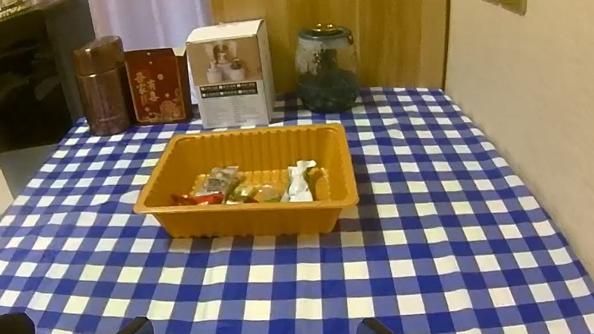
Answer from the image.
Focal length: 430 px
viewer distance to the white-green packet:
0.60 m.
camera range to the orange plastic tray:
0.56 m.
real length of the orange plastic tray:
0.28 m.
